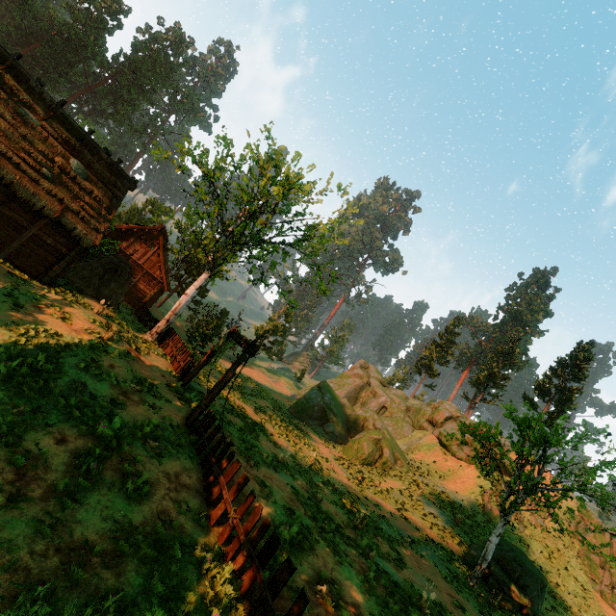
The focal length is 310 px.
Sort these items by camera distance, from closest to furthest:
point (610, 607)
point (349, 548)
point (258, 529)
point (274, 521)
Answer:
point (258, 529) → point (274, 521) → point (349, 548) → point (610, 607)

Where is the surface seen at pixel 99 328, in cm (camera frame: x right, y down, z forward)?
(-921, 91, 1362)

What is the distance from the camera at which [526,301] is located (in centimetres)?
6359

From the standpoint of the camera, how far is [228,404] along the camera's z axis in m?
18.0

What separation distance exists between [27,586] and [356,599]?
313 inches

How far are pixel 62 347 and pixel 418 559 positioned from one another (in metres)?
18.5

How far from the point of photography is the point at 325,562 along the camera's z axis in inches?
367

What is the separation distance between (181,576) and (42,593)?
2150 mm

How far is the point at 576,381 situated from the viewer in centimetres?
3741

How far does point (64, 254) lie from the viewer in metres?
16.7

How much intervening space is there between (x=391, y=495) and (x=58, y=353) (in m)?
22.9

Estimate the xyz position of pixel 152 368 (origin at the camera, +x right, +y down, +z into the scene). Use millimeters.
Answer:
(-7267, 2812, 14398)

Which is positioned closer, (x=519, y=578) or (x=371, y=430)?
(x=519, y=578)

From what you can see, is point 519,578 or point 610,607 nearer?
point 519,578

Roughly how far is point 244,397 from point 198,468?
65.6 ft

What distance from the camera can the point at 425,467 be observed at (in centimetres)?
3188

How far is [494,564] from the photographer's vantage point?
54.9ft

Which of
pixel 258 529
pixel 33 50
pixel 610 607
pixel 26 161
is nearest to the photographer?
pixel 258 529

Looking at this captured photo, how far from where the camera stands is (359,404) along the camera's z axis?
45031 mm

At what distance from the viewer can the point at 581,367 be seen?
37.5 metres

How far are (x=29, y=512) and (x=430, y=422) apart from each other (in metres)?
39.8

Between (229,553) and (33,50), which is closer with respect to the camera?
(229,553)

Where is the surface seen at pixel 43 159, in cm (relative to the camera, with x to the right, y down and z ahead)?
(-1326, -746, 1545)
